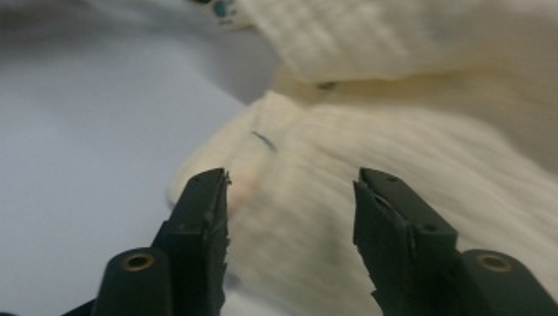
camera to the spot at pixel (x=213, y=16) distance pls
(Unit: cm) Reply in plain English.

The distance from the camera to the spot at pixel (x=213, y=16) is 22.0 centimeters.

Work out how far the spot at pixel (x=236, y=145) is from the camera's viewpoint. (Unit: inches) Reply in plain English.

Relative to the camera, the spot at pixel (x=236, y=145) sits at a depth of 6.4 inches.

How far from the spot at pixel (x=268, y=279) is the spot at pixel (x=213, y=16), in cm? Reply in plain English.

The spot at pixel (x=213, y=16) and the spot at pixel (x=268, y=279) sit about 15.8 centimeters from each other.

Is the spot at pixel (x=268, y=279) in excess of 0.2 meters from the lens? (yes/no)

No

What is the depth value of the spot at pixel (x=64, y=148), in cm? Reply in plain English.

Relative to the camera, the spot at pixel (x=64, y=148) sits at a depth of 17.0 centimeters.

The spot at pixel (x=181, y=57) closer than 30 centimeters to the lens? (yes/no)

Yes

